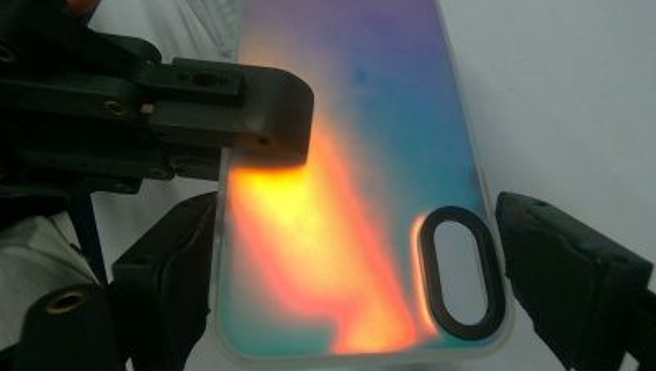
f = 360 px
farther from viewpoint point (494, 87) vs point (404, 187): point (494, 87)
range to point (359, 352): 2.9 inches
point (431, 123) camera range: 3.4 inches
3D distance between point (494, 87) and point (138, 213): 8.1 inches
